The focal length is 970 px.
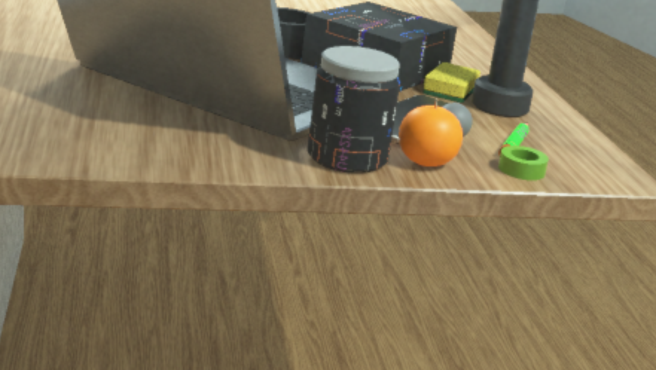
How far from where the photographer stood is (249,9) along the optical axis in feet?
3.144

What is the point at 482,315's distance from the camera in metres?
2.318

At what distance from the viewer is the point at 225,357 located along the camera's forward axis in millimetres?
2058

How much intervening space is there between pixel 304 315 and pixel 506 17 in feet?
3.937

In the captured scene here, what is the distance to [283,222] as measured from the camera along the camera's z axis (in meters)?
2.661

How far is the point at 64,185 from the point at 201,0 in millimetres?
232

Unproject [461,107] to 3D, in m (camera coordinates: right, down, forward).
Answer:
(0.153, -0.088, 1.098)

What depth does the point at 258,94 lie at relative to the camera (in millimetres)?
1034

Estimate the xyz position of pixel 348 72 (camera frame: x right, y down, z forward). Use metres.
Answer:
(0.020, -0.111, 0.947)

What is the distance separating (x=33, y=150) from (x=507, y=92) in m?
0.567

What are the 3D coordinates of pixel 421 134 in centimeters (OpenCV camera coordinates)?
(9.7, -5.2, 99.7)

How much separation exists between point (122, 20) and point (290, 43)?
0.292 metres

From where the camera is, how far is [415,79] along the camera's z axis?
1283 millimetres

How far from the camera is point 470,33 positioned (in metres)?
1.598

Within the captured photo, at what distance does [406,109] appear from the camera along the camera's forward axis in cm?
117.2

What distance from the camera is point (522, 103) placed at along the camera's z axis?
47.64 inches
